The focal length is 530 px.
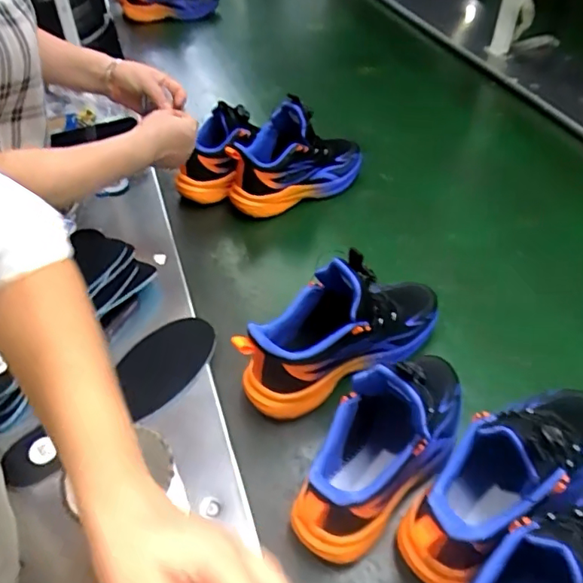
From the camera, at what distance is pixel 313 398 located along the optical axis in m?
0.570

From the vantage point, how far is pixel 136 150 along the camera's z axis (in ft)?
2.054

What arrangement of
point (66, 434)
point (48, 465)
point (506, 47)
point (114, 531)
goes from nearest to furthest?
point (114, 531), point (66, 434), point (48, 465), point (506, 47)

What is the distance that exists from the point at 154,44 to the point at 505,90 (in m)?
1.003

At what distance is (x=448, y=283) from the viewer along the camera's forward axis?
796 mm

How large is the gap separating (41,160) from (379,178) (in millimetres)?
554

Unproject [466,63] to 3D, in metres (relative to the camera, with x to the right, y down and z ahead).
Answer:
(0.445, -0.579, 1.334)

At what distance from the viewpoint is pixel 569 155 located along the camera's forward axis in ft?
3.239

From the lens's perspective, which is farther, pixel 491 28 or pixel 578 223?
pixel 491 28

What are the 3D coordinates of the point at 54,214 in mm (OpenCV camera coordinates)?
(-161, -52, 356)

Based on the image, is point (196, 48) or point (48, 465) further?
point (196, 48)

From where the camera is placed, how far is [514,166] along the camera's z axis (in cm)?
102.0

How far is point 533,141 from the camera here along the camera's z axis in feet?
3.417

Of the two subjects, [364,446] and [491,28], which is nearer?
[364,446]

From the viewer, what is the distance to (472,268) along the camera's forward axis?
2.573ft

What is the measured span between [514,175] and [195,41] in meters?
0.936

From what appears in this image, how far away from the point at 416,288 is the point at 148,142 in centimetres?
37.5

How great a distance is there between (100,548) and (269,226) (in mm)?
627

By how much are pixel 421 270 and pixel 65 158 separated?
0.514m

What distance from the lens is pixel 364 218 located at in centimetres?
85.1

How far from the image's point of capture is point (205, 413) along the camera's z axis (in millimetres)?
574

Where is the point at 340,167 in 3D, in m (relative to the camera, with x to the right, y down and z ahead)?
(0.081, -0.205, 0.867)

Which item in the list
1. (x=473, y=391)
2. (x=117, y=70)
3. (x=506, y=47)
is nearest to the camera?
(x=473, y=391)
